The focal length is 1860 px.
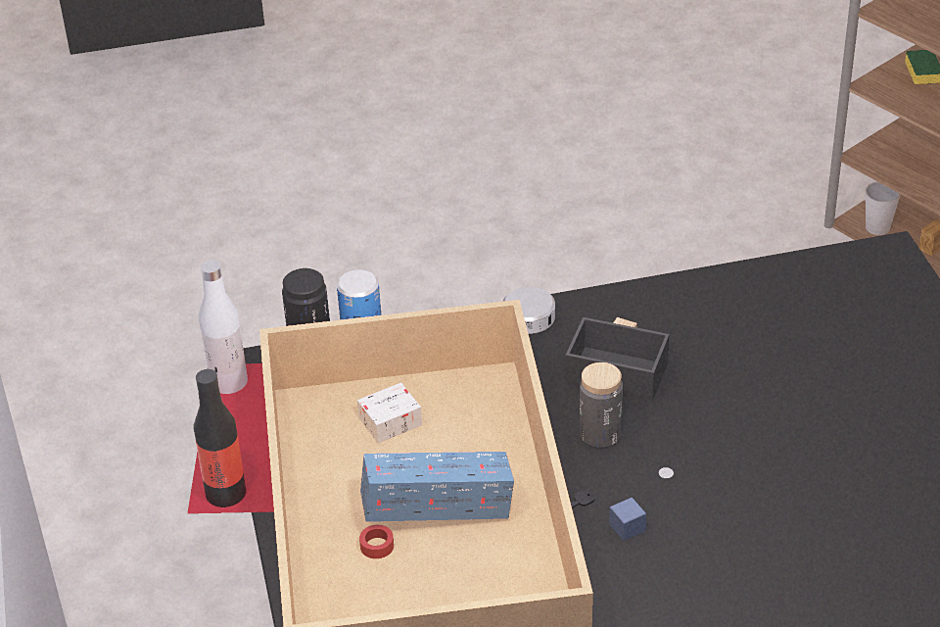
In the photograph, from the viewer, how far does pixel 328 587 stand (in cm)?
258.0

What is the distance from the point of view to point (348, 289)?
2.887m

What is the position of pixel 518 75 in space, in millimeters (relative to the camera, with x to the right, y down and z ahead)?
(122, -598, 4682)

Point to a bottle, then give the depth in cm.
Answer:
[221,331], 281.1 cm

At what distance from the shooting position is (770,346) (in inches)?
115.67

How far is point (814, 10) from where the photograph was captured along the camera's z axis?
4.875 meters

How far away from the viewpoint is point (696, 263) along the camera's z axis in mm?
4091

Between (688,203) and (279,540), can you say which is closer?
(279,540)

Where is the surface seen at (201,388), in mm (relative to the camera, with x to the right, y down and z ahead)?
(-373, 104, 2578)

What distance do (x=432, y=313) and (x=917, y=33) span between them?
4.705 feet

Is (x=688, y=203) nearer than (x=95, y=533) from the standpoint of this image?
No

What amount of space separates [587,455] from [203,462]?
0.566 metres

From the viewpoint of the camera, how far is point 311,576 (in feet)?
8.518

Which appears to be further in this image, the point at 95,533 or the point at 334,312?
the point at 334,312

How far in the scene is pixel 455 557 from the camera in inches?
102.92

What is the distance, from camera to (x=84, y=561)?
11.401 ft

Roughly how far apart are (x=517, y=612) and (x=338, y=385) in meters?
0.620

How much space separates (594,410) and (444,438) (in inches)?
9.39
